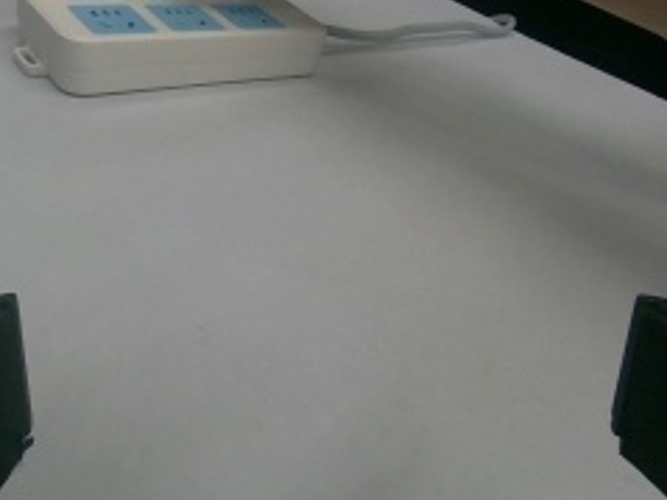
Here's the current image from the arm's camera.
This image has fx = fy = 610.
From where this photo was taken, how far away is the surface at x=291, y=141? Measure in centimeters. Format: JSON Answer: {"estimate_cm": 31.3}
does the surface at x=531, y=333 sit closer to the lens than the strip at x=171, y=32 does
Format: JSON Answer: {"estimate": true}
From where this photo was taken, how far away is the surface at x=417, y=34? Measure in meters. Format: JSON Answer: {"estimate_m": 0.490}
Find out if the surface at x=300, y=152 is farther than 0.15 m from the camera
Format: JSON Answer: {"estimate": true}
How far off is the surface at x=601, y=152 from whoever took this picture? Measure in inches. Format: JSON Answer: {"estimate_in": 16.6}
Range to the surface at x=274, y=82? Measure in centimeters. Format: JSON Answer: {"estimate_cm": 35.7}
